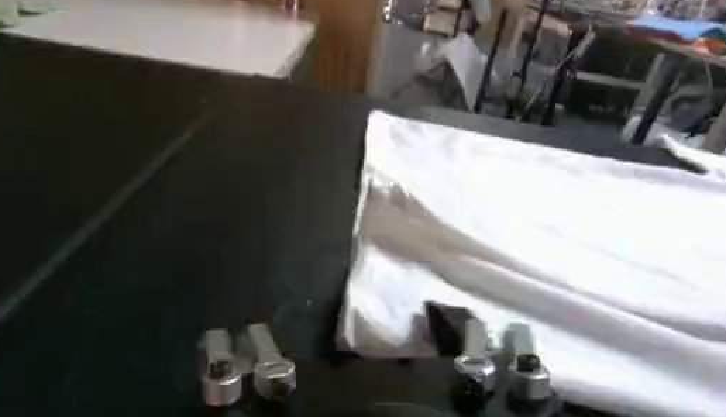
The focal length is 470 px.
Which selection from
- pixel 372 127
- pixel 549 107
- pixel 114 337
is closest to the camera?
pixel 114 337

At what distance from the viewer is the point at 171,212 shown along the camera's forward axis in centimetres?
29.4

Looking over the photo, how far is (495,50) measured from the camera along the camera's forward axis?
327.0 cm

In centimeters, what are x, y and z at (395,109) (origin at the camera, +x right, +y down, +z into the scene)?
(3.7, -11.4, 53.8)

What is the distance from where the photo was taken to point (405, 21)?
20.519 ft

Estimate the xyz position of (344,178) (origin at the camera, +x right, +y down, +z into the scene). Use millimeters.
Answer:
(-15, -24, 376)

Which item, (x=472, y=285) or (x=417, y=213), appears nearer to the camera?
(x=472, y=285)

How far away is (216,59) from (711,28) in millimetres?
1807

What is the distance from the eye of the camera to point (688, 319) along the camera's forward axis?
0.279m

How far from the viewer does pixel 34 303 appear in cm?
21.2

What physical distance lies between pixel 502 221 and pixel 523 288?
0.314 feet

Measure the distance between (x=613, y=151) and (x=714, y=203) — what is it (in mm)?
123

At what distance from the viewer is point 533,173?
0.437 metres

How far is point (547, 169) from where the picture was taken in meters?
0.450

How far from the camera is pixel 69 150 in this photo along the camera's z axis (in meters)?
0.340

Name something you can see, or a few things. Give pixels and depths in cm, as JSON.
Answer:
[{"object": "T-shirt", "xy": [567, 269], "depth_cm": 30.4}]

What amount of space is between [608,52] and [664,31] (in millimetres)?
2341

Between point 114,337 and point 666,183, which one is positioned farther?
point 666,183
